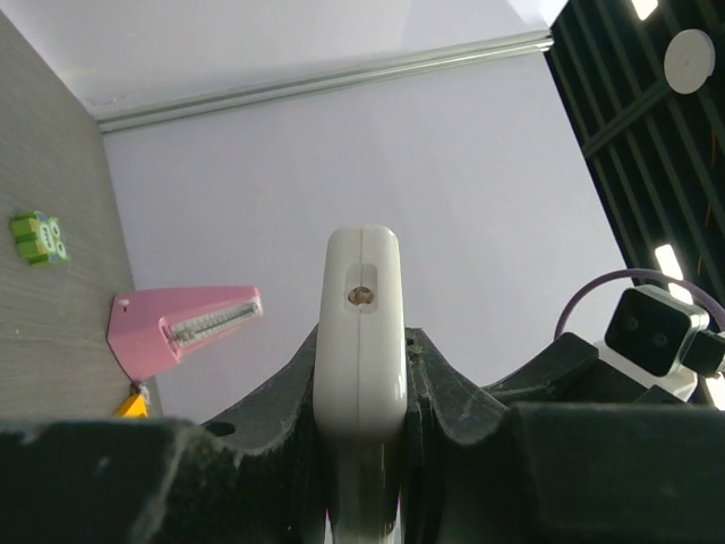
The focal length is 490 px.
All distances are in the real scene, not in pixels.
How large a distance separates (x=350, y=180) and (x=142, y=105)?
0.407m

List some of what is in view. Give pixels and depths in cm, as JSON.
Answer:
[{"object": "long white remote control", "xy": [359, 329], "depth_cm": 9.4}]

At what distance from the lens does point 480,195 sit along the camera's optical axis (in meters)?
0.978

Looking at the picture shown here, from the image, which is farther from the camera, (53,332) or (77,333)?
(77,333)

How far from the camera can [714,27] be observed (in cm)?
176.0

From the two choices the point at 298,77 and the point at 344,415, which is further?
the point at 298,77

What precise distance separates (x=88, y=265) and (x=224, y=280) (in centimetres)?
25.8

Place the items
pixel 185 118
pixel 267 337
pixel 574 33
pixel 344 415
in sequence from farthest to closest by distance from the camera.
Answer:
pixel 574 33
pixel 185 118
pixel 267 337
pixel 344 415

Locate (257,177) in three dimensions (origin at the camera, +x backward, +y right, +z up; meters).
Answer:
(-0.937, -0.197, 0.179)

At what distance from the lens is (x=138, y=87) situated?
0.870 metres

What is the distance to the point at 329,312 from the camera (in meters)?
0.098

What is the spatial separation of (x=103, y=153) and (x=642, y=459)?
97.4 centimetres

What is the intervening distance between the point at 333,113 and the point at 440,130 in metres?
0.219

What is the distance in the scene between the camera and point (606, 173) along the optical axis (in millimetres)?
2614

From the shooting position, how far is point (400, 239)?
942mm

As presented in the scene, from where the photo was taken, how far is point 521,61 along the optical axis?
3.445 feet

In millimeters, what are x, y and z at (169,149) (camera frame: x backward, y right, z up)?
(-930, -362, 231)

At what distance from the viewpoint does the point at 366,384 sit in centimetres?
8.7
